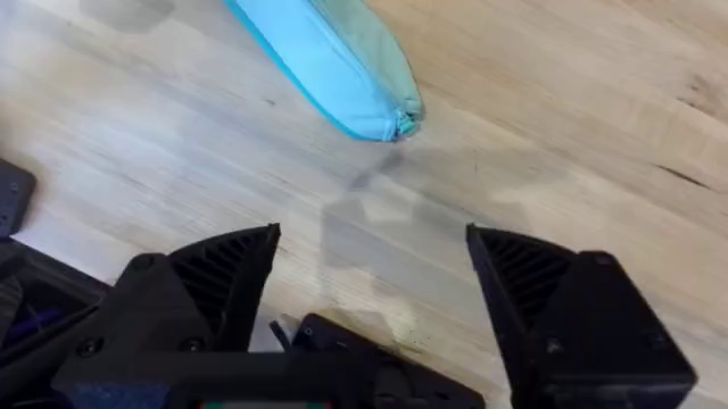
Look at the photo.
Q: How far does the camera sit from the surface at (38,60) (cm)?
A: 39.6
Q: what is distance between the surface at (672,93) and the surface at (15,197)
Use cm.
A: 62.8
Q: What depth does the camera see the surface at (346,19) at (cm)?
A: 30.7
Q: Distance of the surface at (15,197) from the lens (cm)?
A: 40.3
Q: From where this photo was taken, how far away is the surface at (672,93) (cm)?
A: 38.0
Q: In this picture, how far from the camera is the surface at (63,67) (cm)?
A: 39.6
